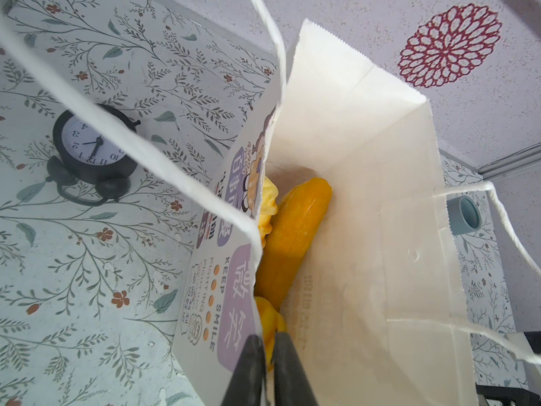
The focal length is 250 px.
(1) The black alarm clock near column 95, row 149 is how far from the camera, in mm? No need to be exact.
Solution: Looks like 305 millimeters.
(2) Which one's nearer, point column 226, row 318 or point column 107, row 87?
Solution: That would be point column 226, row 318.
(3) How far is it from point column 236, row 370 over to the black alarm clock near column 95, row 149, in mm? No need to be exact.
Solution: approx 325 millimeters
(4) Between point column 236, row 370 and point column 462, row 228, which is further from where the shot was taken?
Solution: The farther one is point column 462, row 228.
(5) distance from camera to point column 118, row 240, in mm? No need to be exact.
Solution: 313 millimeters, roughly.
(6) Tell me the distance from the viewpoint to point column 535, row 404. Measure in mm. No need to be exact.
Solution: Its depth is about 302 millimeters.
